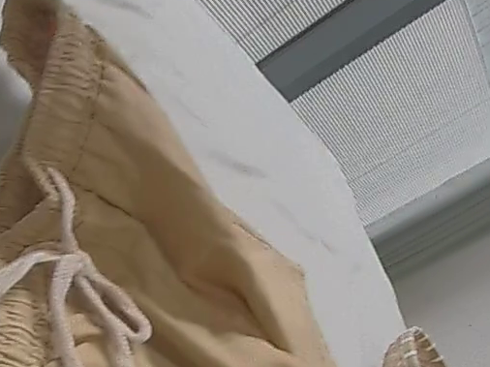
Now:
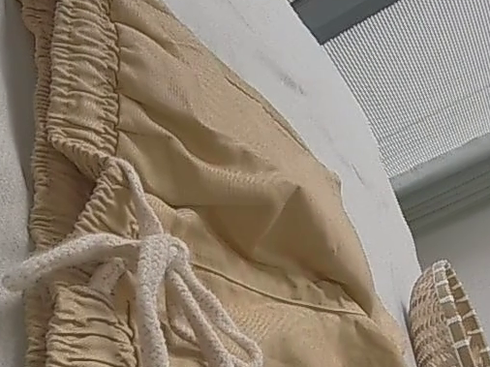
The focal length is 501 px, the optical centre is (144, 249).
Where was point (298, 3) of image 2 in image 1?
[270, 57]
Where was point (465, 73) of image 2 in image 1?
[442, 111]
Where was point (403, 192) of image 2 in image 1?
[380, 238]
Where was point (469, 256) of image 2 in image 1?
[450, 296]
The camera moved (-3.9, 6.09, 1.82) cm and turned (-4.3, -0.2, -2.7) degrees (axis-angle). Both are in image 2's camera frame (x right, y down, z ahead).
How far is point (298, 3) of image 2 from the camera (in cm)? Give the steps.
In image 1: (270, 57)
Lens distortion: too large to triangulate
Depth ≈ 140.2 cm
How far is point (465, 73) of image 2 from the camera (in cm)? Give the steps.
In image 1: (442, 111)
Lens distortion: too large to triangulate
Depth ≈ 145.9 cm
